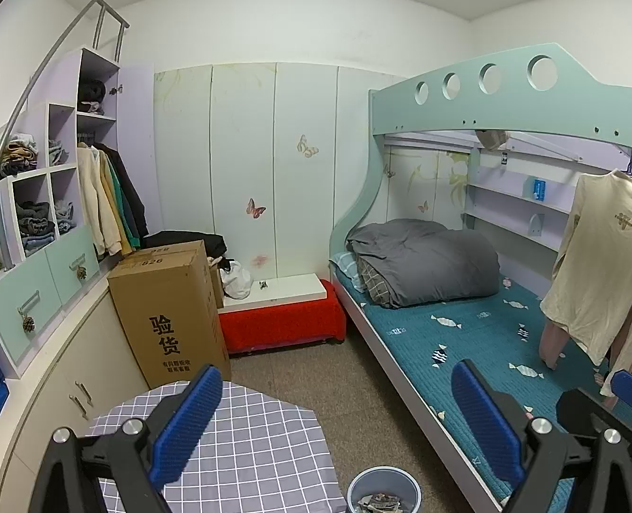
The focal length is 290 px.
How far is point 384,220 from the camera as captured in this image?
6.756ft

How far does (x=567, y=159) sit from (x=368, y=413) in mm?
1883

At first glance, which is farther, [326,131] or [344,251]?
[344,251]

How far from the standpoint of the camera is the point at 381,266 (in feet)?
5.035

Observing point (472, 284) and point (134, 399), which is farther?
point (472, 284)

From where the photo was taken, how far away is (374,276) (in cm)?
152.4

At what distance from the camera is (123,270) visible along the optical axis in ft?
3.615

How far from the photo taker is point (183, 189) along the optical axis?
1679 mm

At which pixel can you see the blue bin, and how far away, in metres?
(384, 507), 0.735 metres

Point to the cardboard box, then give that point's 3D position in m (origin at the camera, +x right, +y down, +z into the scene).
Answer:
(170, 313), at (-0.660, 0.242, 1.178)

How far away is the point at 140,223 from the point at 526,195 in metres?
2.320

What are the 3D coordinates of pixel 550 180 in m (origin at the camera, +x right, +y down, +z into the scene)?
(1.459, -0.532, 1.345)

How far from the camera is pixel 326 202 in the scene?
1933 millimetres

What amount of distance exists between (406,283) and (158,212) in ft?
5.045

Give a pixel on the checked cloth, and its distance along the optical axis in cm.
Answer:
[248,464], 44.2 cm

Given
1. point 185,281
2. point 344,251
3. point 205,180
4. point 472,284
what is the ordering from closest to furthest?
point 185,281 → point 472,284 → point 205,180 → point 344,251

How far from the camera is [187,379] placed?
130.6 cm

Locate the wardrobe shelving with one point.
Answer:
[50, 214]

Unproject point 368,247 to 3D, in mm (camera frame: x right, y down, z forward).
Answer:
(316, -56, 1752)

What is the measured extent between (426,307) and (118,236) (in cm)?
166.6

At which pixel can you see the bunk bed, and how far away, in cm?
[475,337], 121.1 cm

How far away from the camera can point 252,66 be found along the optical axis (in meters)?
1.521
